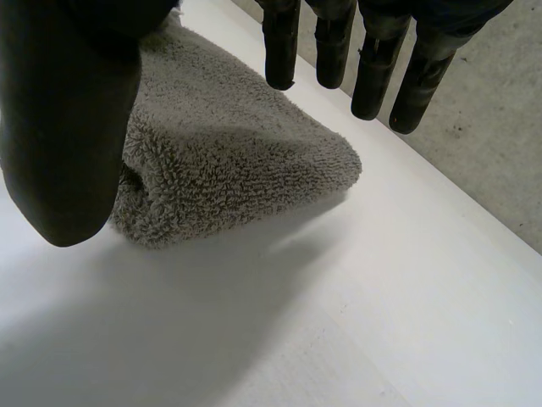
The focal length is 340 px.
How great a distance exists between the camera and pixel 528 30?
0.51 m

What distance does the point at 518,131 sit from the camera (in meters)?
0.54

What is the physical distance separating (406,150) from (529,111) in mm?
192

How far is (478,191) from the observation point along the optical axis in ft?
1.95

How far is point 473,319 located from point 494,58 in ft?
1.37

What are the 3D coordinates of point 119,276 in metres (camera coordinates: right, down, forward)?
(-0.125, 0.064, 0.280)

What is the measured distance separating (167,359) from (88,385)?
0.06 meters

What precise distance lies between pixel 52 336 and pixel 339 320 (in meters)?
0.25

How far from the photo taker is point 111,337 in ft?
0.83

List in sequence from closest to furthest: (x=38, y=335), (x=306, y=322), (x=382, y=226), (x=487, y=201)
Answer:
(x=38, y=335), (x=306, y=322), (x=382, y=226), (x=487, y=201)

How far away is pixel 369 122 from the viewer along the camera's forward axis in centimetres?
63.1

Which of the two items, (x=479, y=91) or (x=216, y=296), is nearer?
(x=216, y=296)

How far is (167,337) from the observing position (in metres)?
0.27

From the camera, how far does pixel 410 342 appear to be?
0.36 metres

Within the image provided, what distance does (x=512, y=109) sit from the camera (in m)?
0.54

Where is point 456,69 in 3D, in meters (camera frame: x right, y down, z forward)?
(0.328, -0.228, 0.574)

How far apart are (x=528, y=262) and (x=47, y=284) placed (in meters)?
0.66

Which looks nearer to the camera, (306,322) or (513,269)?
(306,322)

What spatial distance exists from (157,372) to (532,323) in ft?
1.60

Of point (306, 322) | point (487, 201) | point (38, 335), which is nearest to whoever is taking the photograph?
point (38, 335)

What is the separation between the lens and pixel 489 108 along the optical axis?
0.56 m

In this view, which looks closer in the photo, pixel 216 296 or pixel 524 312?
pixel 216 296

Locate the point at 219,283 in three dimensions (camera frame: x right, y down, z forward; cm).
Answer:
(-4.5, 7.8, 31.3)
